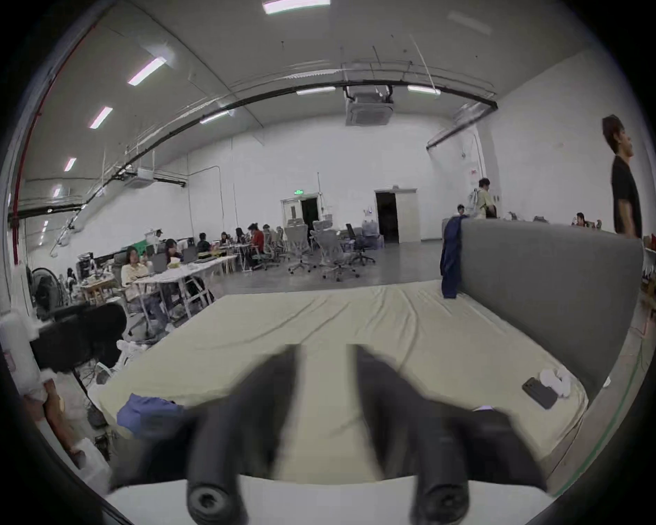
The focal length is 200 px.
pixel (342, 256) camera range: 3441 millimeters
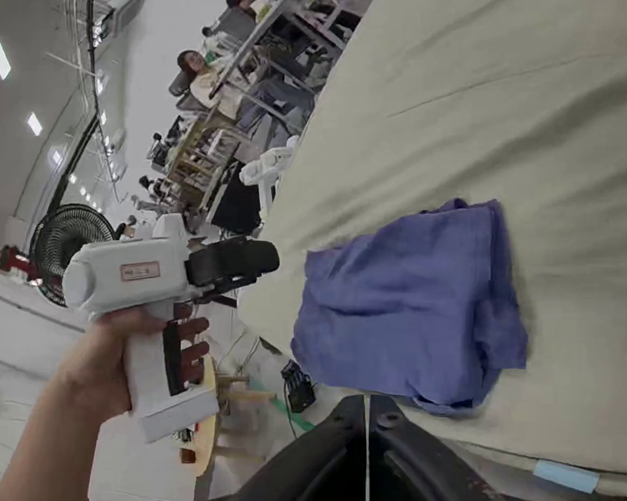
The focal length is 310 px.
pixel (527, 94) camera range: 263 millimeters
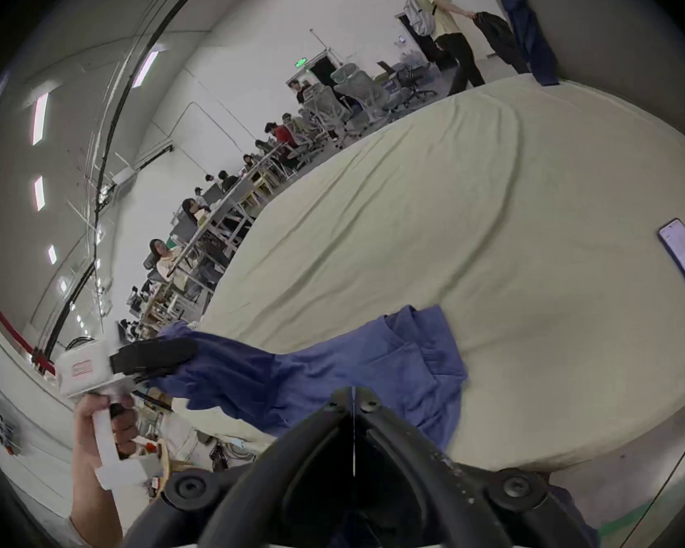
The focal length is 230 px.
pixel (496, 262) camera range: 294 millimeters
